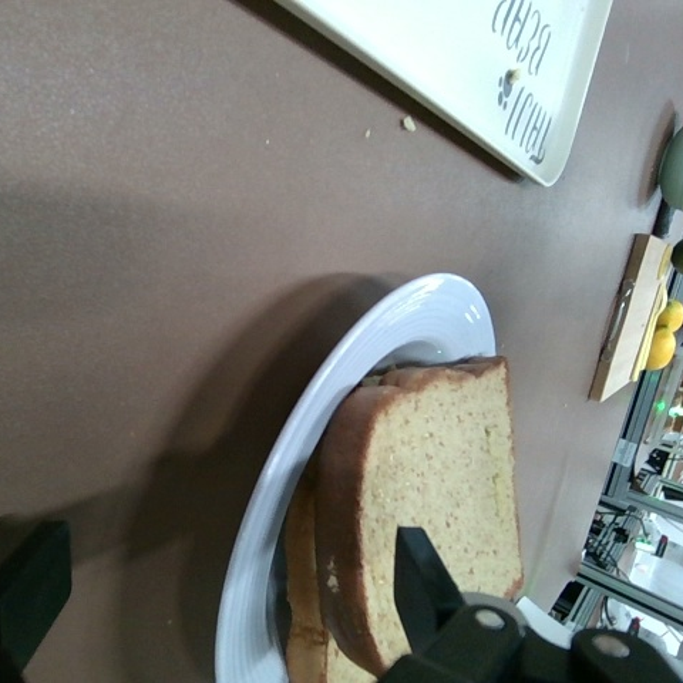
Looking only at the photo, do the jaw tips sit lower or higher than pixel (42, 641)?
higher
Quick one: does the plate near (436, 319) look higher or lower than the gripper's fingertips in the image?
higher
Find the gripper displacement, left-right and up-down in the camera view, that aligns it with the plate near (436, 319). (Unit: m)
right: 0.083 m, up: 0.068 m
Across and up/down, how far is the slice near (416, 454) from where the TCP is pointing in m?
right: 0.067 m, up: 0.017 m
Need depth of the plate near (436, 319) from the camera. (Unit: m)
approximately 0.237 m
